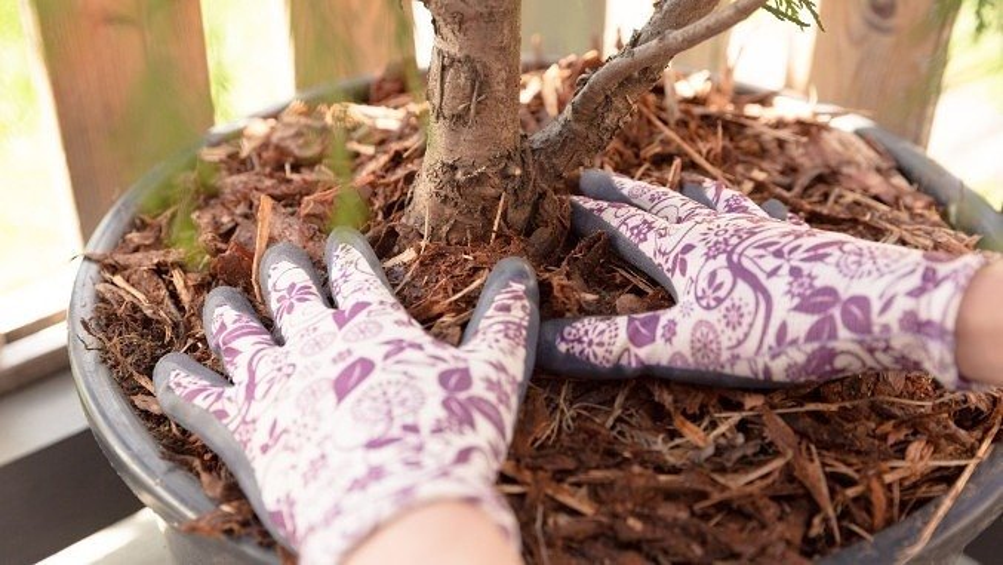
Prompt: From where this photo was taken, how far away is the glove cuff @ (941, 315)? A rough figure will do. Tell me briefly.
Response: Seen from the camera, the glove cuff @ (941, 315) lies at a depth of 0.75m.

Prompt: Edge to edge, how wide is the floral patterned glove @ (754, 295)? A rough figure will do. Tell me briefly.
Response: The estimated width of the floral patterned glove @ (754, 295) is 0.09m.

Prompt: I want to know how far the glove cuff @ (941, 315) is from the floral patterned glove @ (754, 295). A rough figure will do. Tell me briefly.
Response: A string stretched from the glove cuff @ (941, 315) to the floral patterned glove @ (754, 295) would measure 0.10m.

